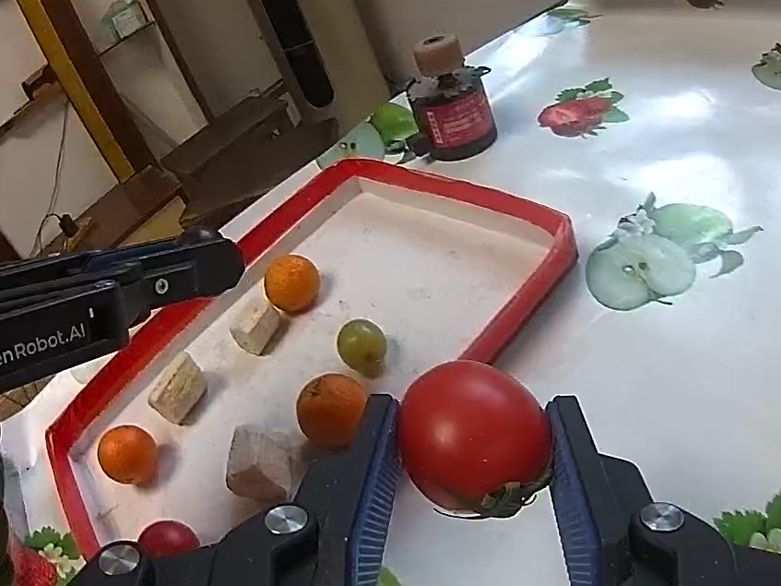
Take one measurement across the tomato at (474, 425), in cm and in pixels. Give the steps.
True size ~ 3.2 cm
Edge pixels: (474, 361), (474, 517)
Size in pixels = 517 - 361 = 156 px
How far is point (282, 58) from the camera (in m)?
1.881
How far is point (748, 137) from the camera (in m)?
0.347
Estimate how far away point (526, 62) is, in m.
0.524
